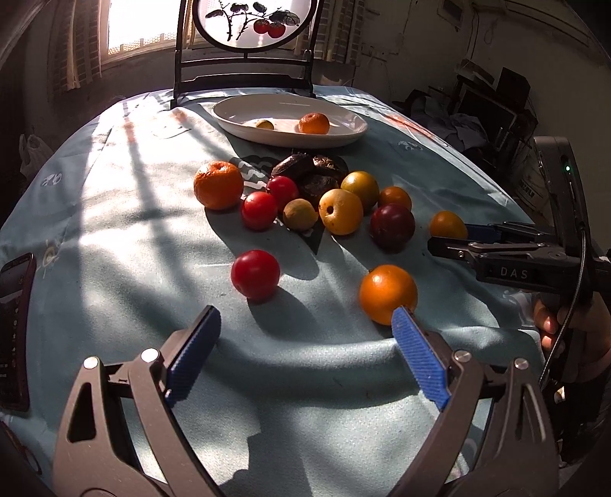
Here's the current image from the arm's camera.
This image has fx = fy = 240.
Which direction, as seen by the camera, would carry the red tomato at (255, 271) toward the orange fruit at (389, 287) rather than away from it: left or right?
1. right
2. left
1. right
If the orange fruit at (389, 287) stays put and the red tomato at (255, 271) is nudged so they touch, which way is the red tomato at (255, 271) nudged, left or right, as the camera sees it?
1. right
2. left
1. right
